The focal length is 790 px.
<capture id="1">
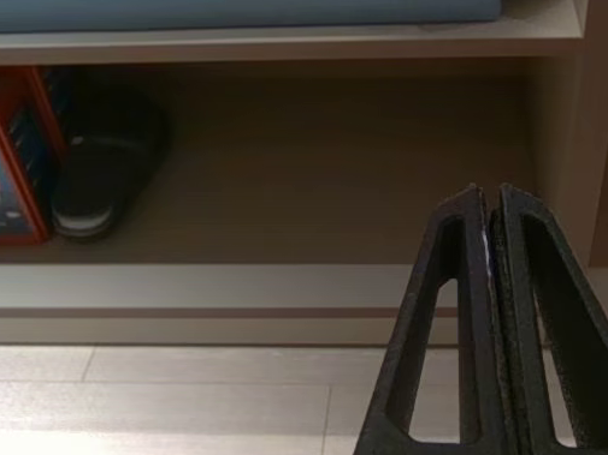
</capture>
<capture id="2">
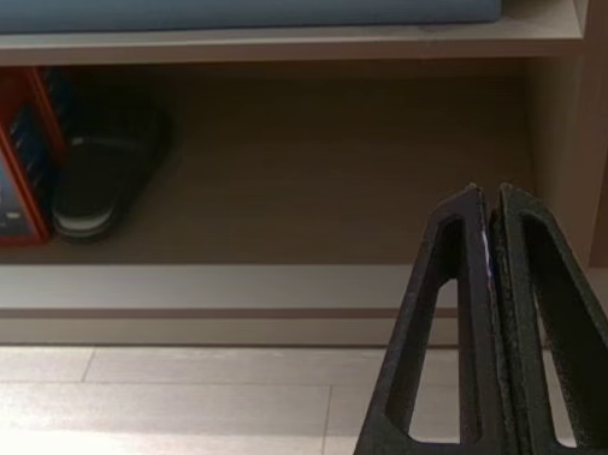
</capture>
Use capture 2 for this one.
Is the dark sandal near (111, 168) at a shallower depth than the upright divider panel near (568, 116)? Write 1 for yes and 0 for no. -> 0
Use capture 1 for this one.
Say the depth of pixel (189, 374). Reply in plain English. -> It's about 98.5 centimetres away.
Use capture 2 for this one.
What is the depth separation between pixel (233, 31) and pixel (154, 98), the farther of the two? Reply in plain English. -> Close to 56.6 centimetres.
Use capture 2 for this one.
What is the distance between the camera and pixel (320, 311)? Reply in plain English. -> Approximately 93.5 centimetres.
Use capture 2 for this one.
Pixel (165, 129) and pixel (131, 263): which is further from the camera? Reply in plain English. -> Pixel (165, 129), by depth.
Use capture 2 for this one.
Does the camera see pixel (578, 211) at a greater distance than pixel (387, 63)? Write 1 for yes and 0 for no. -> 0
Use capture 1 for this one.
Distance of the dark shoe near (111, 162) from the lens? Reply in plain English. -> It's about 108.8 centimetres away.
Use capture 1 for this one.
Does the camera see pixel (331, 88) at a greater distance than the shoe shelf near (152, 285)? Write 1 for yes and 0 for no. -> 1
